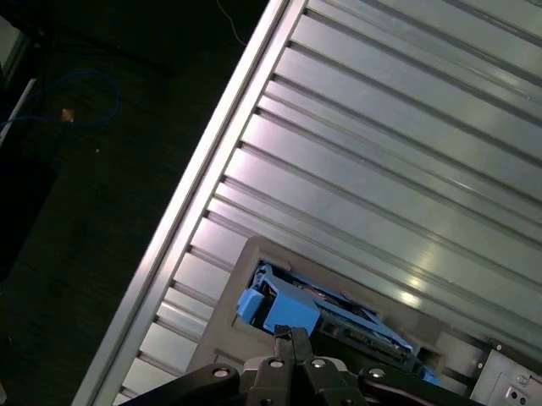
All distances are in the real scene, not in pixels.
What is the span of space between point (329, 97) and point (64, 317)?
1.192 metres

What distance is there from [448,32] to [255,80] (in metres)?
0.212

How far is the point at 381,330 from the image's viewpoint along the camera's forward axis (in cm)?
22.4

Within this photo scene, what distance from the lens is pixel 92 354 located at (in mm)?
1120

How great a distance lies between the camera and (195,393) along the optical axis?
0.092 meters

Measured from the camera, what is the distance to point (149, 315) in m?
0.340

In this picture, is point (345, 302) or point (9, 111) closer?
point (345, 302)

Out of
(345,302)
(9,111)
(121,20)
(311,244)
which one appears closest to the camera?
(345,302)

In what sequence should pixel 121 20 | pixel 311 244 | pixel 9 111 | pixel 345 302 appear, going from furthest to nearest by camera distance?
pixel 121 20 → pixel 9 111 → pixel 311 244 → pixel 345 302

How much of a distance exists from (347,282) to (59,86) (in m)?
1.261

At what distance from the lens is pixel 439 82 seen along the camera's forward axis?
13.82 inches

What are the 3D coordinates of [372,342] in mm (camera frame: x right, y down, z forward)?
(58, 78, 190)

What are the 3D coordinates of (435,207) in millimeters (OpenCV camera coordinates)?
(171, 1, 347)

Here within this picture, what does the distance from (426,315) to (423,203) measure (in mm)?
115

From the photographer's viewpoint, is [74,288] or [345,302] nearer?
[345,302]

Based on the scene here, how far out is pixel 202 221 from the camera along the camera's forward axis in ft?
1.131

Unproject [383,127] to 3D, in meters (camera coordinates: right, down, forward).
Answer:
(0.117, -0.084, 0.350)

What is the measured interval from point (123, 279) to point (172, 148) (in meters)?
0.477

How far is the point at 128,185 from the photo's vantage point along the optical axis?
114.6 centimetres

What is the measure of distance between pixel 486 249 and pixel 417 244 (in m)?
0.073

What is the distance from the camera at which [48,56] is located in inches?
44.94

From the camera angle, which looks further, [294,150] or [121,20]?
[121,20]

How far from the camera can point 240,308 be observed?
0.188m
